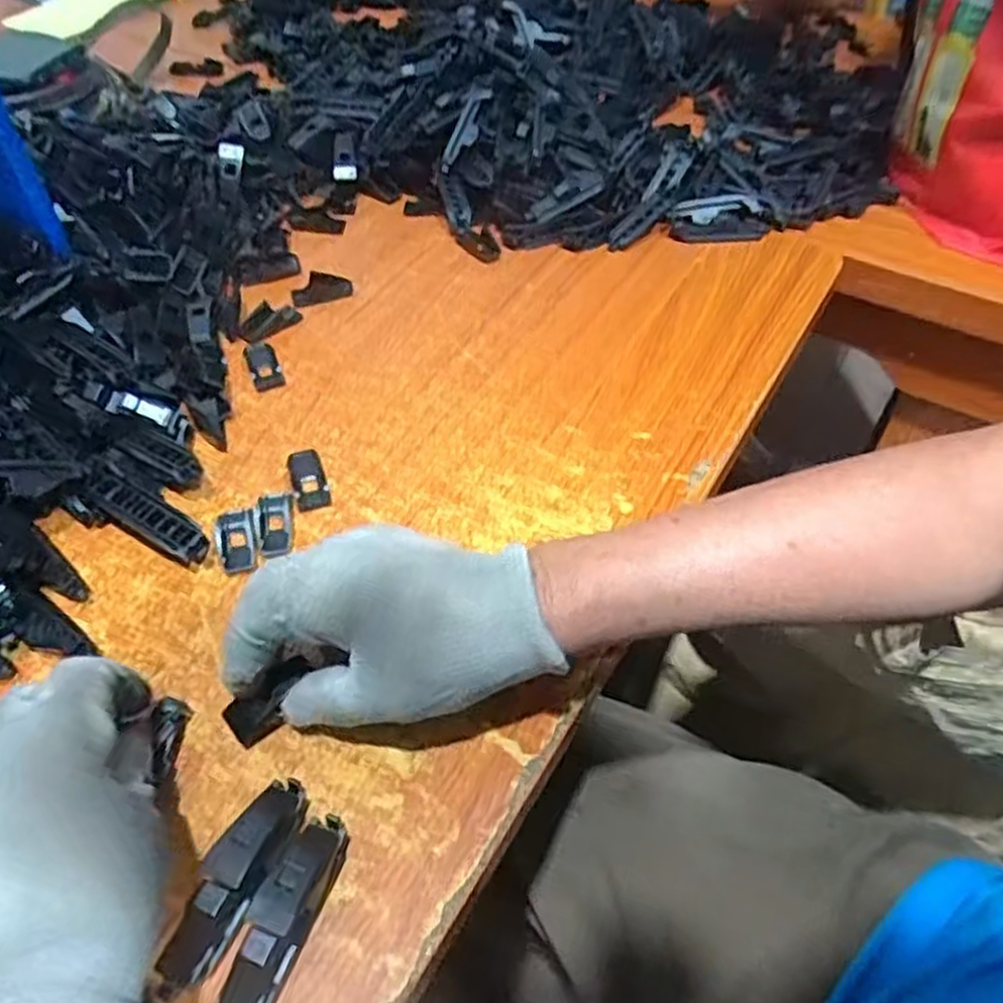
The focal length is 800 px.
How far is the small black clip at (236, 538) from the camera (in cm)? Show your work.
Opposite edges: (236, 511), (236, 574)
Real size ≈ 3.3 cm
Size in pixels = 574 − 511 = 63 px
Distance from the camera = focal length × real size / size in pixels = 800 × 3.3 / 63 = 41.9 cm
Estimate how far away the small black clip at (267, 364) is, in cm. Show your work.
Opposite edges: (255, 342), (272, 390)
Real size ≈ 3.2 cm
Size in pixels = √((272 − 255)² + (390 − 342)²) = 51 px
Distance from the camera = focal length × real size / size in pixels = 800 × 3.2 / 51 = 50.2 cm
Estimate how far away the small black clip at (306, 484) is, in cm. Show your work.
Opposite edges: (300, 450), (317, 509)
Real size ≈ 3.4 cm
Size in pixels = √((317 − 300)² + (509 − 450)²) = 61 px
Distance from the camera = focal length × real size / size in pixels = 800 × 3.4 / 61 = 44.6 cm
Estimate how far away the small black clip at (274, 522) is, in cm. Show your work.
Opposite edges: (273, 494), (277, 557)
Real size ≈ 3.3 cm
Size in pixels = √((277 − 273)² + (557 − 494)²) = 63 px
Distance from the camera = focal length × real size / size in pixels = 800 × 3.3 / 63 = 41.9 cm
